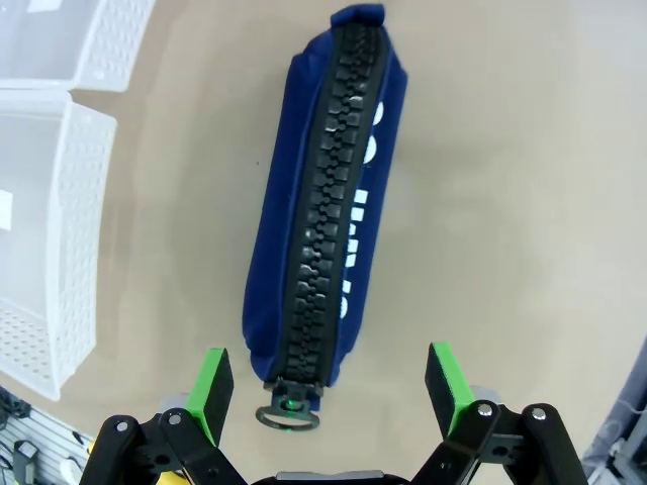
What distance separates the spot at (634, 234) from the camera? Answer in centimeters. Depth: 24.4 centimeters.
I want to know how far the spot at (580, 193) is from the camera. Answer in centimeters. Approximately 23.9 centimeters.
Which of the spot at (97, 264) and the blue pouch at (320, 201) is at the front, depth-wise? The blue pouch at (320, 201) is closer.
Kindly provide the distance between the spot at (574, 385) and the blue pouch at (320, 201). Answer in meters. approx 0.305 meters
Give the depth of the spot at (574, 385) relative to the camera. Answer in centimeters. Close to 27.3 centimeters.
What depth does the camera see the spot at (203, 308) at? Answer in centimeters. Looks like 26.2 centimeters.
